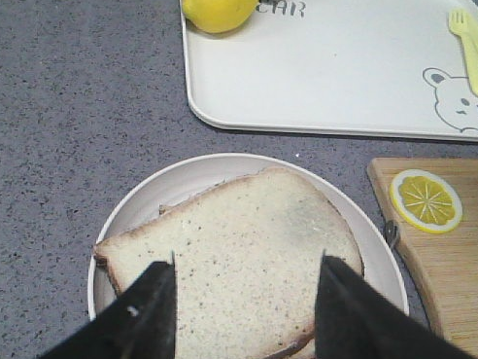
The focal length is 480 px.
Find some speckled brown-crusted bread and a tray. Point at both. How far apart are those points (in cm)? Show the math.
Speckled brown-crusted bread: pixel (249, 240), depth ≈ 28.3 cm
Tray: pixel (351, 53), depth ≈ 51.2 cm
Difference in the image plane ≈ 20.3 cm
Depth difference = 51.2 - 28.3 = 22.9 cm
Distance = √(difference in the image plane² + depth difference²) = √(20.3² + 22.9²) = 30.6 cm
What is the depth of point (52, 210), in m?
0.327
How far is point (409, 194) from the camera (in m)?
0.383
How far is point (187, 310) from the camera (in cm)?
25.9
